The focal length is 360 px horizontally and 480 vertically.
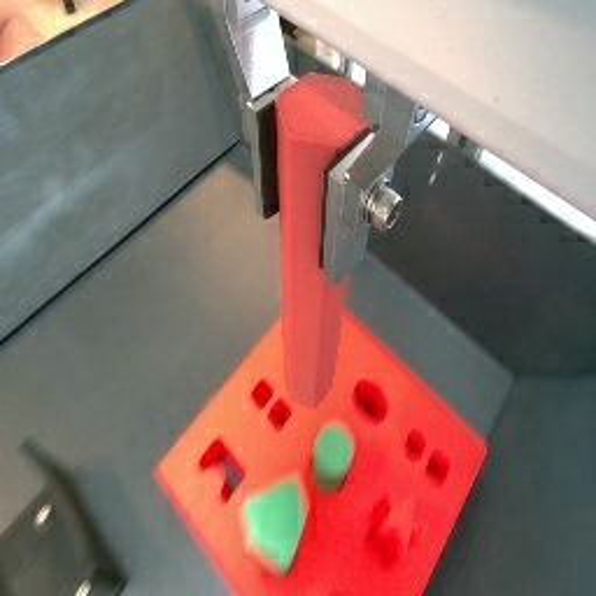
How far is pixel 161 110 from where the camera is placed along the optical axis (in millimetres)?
551

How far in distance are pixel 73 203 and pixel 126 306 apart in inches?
5.20

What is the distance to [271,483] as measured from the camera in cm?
34.0

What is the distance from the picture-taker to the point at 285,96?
127 mm

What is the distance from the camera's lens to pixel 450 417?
36.9 cm

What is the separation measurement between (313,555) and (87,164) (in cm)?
47.1

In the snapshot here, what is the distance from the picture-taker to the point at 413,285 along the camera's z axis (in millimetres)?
493

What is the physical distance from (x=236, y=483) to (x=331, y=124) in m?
0.317

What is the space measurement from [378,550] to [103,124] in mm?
526

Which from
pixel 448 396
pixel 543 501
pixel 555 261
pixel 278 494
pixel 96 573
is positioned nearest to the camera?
pixel 278 494

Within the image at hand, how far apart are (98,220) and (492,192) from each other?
498 millimetres

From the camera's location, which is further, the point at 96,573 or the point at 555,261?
the point at 555,261

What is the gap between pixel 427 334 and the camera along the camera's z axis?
1.528ft

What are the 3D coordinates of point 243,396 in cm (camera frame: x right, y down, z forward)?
(-5.0, 7.7, 37.7)

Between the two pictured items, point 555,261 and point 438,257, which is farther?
point 438,257

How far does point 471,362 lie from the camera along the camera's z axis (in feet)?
1.472

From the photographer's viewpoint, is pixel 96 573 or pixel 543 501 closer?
pixel 96 573

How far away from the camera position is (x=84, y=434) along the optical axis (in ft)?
1.342

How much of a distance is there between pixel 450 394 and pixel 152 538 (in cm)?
35.0

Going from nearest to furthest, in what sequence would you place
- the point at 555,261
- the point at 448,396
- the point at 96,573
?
the point at 96,573, the point at 555,261, the point at 448,396

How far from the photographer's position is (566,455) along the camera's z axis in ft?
1.107

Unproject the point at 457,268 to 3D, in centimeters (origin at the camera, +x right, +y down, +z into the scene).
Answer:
(20.0, -2.6, 43.6)

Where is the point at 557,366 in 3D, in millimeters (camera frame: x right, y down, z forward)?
(294, 57, 397)
